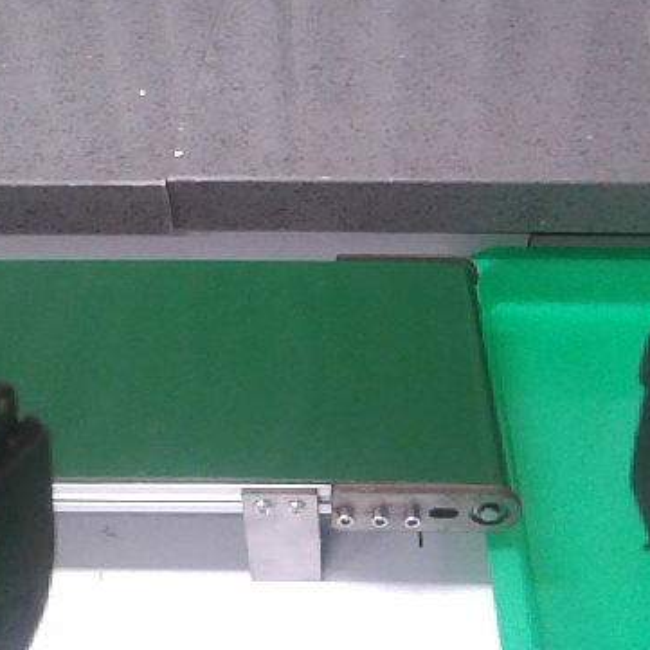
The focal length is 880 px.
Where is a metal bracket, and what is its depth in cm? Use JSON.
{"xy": [279, 519], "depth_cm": 39.3}
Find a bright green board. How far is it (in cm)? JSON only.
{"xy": [279, 371], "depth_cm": 43.7}
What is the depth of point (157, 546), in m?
0.439
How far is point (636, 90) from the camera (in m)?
0.607
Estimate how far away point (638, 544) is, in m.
0.433
